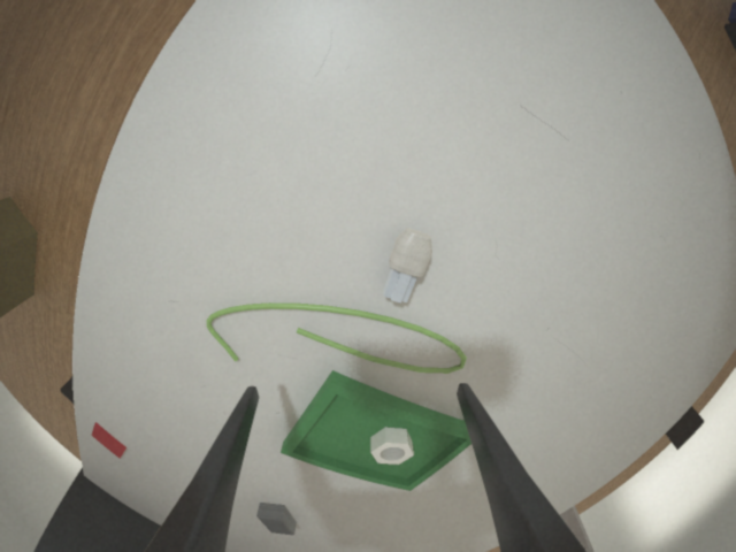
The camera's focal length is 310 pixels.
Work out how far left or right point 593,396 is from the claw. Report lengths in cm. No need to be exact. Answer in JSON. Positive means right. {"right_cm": 19}
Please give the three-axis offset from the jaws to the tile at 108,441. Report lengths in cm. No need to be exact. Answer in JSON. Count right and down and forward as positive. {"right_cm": -29, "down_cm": 15, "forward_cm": 4}
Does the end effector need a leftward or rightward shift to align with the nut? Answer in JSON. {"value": "right"}
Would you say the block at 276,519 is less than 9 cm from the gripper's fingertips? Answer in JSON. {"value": false}
